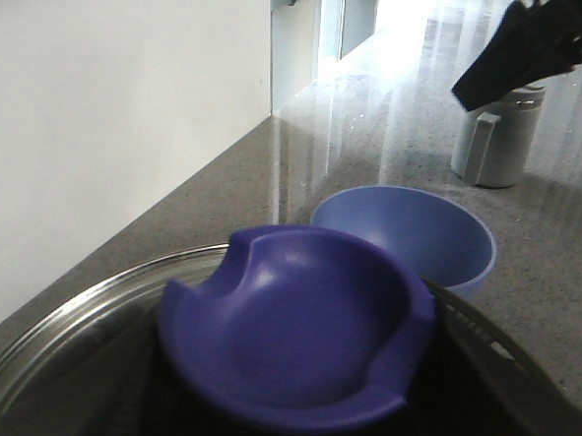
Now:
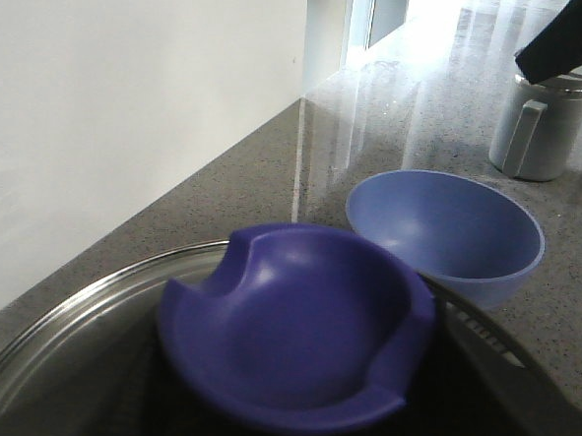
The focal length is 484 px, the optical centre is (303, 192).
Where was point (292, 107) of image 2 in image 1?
[262, 126]
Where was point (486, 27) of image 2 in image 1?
[451, 36]
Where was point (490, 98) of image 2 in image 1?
[453, 108]
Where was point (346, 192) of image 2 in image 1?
[313, 208]
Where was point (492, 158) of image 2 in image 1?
[454, 168]
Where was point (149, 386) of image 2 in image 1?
on the gripper
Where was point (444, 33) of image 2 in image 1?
[409, 45]
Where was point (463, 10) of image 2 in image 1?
[429, 20]
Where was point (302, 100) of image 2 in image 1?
[272, 118]
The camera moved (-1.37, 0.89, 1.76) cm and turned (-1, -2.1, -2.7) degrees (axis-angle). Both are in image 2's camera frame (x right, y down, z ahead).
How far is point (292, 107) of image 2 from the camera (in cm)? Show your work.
Match in image 1: (262, 126)
Lens distortion: small
With the camera's turn undone = (262, 126) rotated by (1, 2.1, 2.7) degrees = (283, 116)
Shift in x = 283 - 292 = -9 px, too small to triangulate
Depth by eye ≈ 70.7 cm
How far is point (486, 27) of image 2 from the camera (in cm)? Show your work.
Match in image 1: (451, 36)
Lens distortion: small
With the camera's turn undone = (451, 36) rotated by (1, 2.1, 2.7) degrees = (479, 32)
Shift in x = 479 - 486 = -7 px, too small to triangulate
Depth by eye ≈ 124.6 cm
